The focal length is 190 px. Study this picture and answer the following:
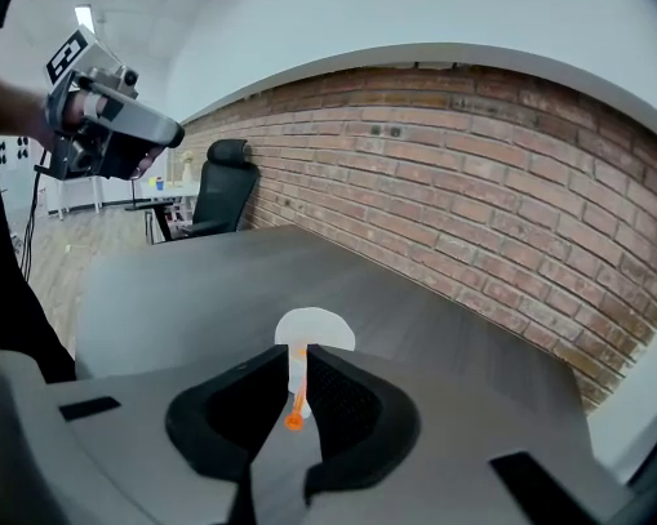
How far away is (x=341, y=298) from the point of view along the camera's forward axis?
1.488 feet

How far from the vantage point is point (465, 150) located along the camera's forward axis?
1.430ft

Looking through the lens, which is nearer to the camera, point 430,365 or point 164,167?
point 430,365

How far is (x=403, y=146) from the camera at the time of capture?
0.533m

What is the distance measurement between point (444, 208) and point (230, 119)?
54.57 inches

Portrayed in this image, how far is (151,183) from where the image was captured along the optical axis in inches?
42.78

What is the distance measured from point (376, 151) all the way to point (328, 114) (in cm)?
26.1

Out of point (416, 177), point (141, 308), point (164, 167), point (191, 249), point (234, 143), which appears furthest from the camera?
point (164, 167)

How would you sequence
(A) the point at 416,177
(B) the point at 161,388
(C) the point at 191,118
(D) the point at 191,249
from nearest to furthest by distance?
(B) the point at 161,388 < (D) the point at 191,249 < (A) the point at 416,177 < (C) the point at 191,118

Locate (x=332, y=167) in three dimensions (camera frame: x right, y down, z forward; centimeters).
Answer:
(2.1, -36.1, 69.7)

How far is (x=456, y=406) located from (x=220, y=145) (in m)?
1.452

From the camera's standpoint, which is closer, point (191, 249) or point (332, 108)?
point (191, 249)

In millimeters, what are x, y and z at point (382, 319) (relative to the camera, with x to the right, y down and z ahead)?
(118, 122, 416)

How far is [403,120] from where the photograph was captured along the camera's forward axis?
0.507 meters

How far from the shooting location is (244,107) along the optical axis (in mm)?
923

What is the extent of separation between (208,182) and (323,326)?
1.267 m

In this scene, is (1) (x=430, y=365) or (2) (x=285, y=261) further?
(2) (x=285, y=261)

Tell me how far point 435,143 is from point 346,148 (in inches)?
11.87

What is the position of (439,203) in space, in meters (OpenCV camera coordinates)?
(0.319, -0.165, 0.517)

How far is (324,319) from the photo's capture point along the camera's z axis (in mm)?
257

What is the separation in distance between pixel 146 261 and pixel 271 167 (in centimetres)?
73.0

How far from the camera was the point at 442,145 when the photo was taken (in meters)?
0.468

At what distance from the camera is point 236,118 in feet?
3.258
